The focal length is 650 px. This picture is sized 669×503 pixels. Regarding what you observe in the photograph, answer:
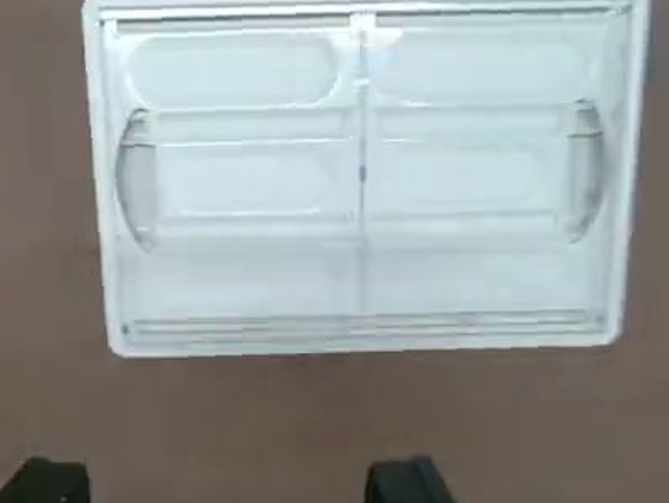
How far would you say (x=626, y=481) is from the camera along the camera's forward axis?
620 mm

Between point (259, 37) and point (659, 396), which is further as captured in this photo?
point (659, 396)

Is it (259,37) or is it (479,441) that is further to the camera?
(479,441)

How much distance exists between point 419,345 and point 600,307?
6.10 inches

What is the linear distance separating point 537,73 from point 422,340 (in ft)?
0.743

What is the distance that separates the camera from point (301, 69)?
1.638ft

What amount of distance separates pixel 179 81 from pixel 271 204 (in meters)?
0.118

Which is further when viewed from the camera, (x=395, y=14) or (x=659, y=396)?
(x=659, y=396)

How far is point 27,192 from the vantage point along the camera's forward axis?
524 millimetres

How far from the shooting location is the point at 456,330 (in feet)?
1.784

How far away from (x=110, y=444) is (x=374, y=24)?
42.4 cm

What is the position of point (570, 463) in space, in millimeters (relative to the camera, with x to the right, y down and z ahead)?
(215, 194, 611)

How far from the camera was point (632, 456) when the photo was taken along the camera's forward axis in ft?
2.018

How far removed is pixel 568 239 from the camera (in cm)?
54.7

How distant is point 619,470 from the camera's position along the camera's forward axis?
0.617m

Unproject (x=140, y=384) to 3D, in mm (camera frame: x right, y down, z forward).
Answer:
(-173, 118, 563)

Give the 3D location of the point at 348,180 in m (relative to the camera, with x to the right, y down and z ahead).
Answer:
(0.010, -0.056, 0.519)

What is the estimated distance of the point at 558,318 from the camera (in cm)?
55.6

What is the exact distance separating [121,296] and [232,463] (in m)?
0.189

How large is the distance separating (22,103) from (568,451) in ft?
1.857

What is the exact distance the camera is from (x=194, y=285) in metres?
0.524
